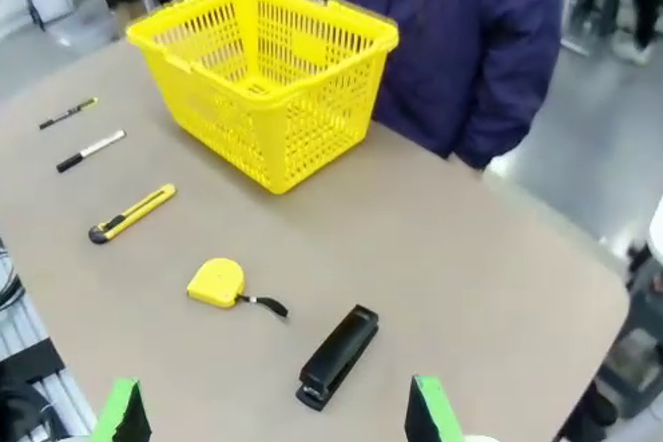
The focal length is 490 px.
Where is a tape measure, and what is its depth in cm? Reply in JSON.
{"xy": [218, 283], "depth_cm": 57.2}
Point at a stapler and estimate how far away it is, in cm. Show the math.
Position in the image: (337, 357)
Edge pixels: (302, 402), (368, 310)
Size in pixels = sqrt((368 - 302)^2 + (402 - 310)^2) = 113 px
Actual size: about 12.0 cm
Distance from the camera = focal length * actual size / size in pixels = 490 * 12.0 / 113 = 52.0 cm
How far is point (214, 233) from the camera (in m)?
0.655
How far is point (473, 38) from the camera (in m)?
0.720
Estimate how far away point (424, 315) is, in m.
0.540
